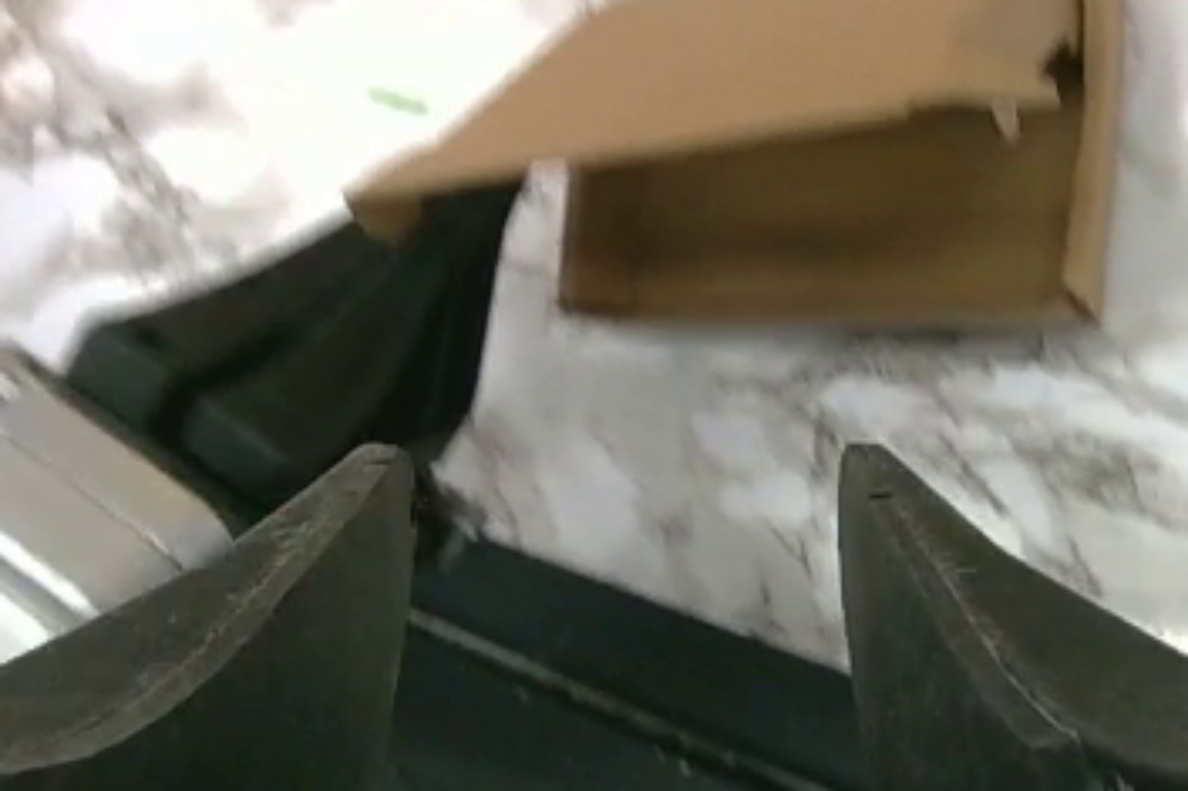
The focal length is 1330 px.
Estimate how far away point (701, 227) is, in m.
0.349
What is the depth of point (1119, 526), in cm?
28.7
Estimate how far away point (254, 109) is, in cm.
46.1
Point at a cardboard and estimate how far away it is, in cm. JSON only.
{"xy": [886, 183], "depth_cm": 32.2}
